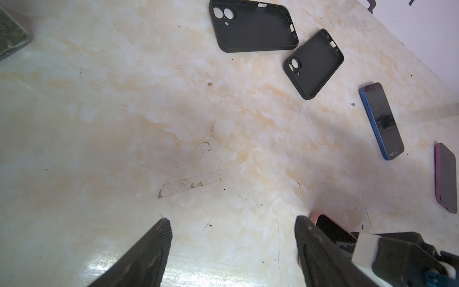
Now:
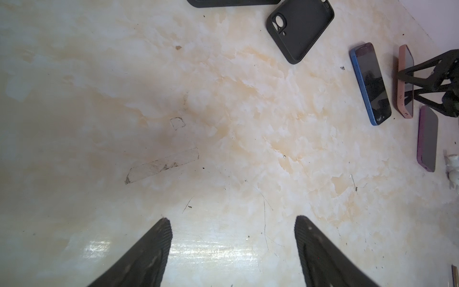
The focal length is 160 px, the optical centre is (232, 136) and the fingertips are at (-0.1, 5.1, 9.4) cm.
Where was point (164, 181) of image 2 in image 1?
[190, 198]
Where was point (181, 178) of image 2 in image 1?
[205, 197]
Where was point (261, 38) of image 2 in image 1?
[279, 77]
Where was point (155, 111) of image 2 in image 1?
[188, 135]
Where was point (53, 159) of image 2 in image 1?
[104, 172]
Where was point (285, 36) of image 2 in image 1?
[300, 76]
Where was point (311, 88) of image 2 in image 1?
[323, 122]
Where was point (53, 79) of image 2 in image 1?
[114, 106]
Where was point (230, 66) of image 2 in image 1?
[251, 100]
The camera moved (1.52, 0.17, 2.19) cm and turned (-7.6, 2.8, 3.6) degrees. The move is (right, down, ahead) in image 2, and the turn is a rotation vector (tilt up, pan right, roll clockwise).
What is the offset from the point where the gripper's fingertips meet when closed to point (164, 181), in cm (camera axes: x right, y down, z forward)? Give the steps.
In image 1: (190, 198)
Lens distortion: small
With the camera's turn undone = (190, 198) rotated by (7.6, -2.8, -3.6) degrees = (187, 178)
Disparity in x = 187 − 164 = 23 px
Pixels from centre = 187 − 232 = -45 px
Depth = (focal length × move right − pixels from centre × move ahead) / disparity = (160 × 1.52 − (-45) × 2.19) / 23 = (243.2 − (-98.55)) / 23 = 341.75 / 23 = 14.9 cm
Right of the camera ≈ -6.3 cm
Down from the camera ≈ 3.9 cm
Offset = (right, down, depth) − fingertips = (-6.3, 3.9, 14.9) − (-0.1, 5.1, 9.4) = (-6.2, -1.2, 5.5) cm
Between the fingers? no
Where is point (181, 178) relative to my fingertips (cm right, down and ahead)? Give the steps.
In image 1: (205, 197)
Lens distortion: small
With the camera's turn undone = (205, 197) rotated by (7.6, -2.8, -3.6) degrees = (201, 176)
Disparity in x = 201 − 181 = 20 px
Pixels from centre = 201 − 232 = -31 px
Depth = (focal length × move right − pixels from centre × move ahead) / disparity = (160 × 1.52 − (-31) × 2.19) / 20 = (243.2 − (-67.89)) / 20 = 311.09 / 20 = 15.6 cm
Right of the camera ≈ -4.9 cm
Down from the camera ≈ 3.7 cm
Offset = (right, down, depth) − fingertips = (-4.9, 3.7, 15.6) − (-0.1, 5.1, 9.4) = (-4.8, -1.4, 6.2) cm
Between the fingers? no
